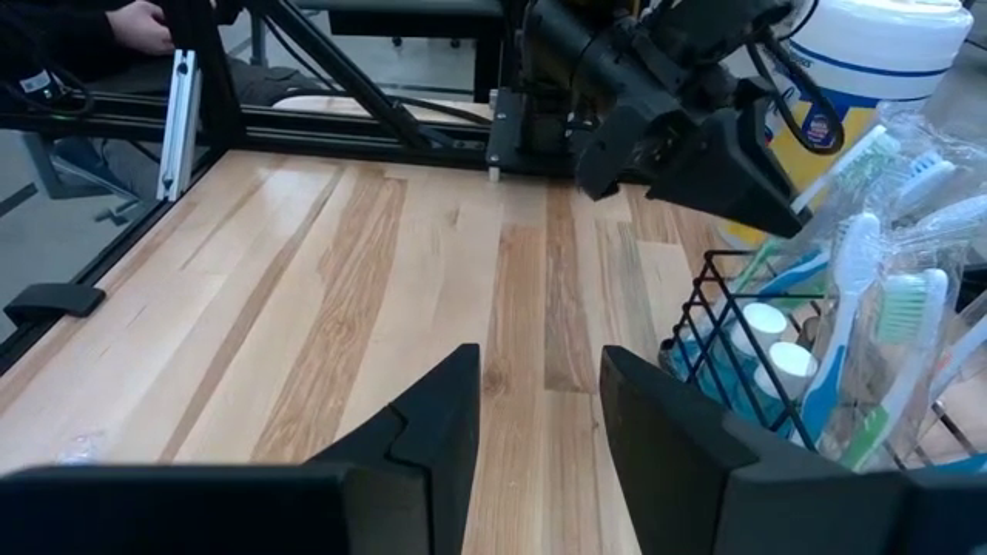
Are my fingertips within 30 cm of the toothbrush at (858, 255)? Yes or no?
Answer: Yes.
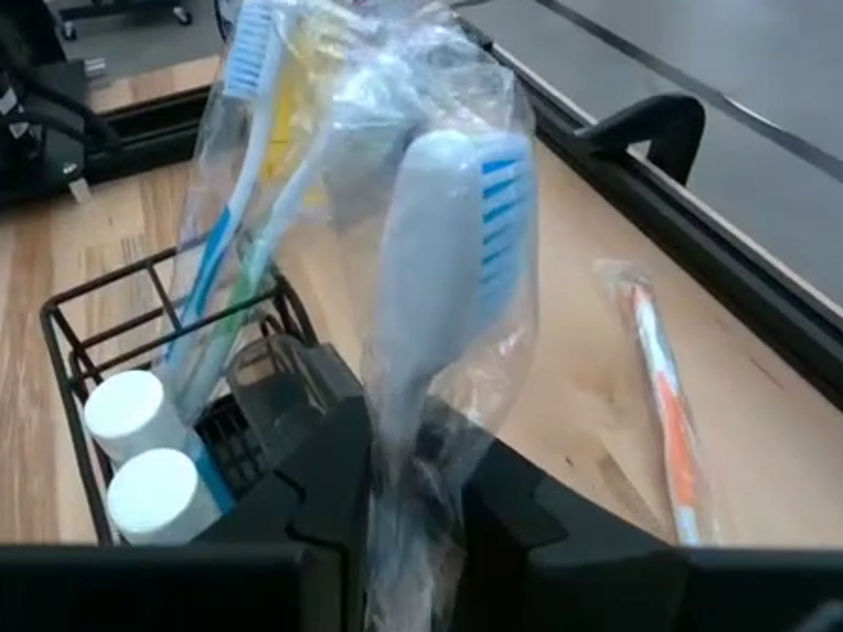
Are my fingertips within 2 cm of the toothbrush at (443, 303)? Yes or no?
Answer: No.
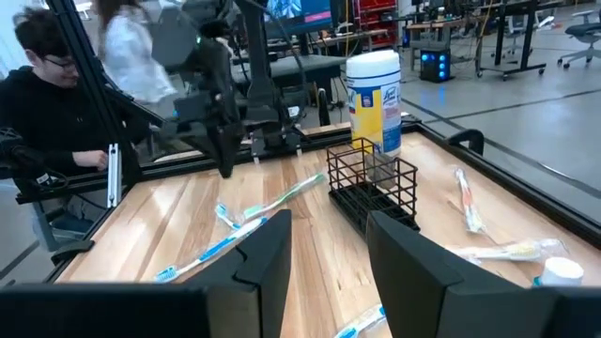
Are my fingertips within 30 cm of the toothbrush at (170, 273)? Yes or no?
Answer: No.
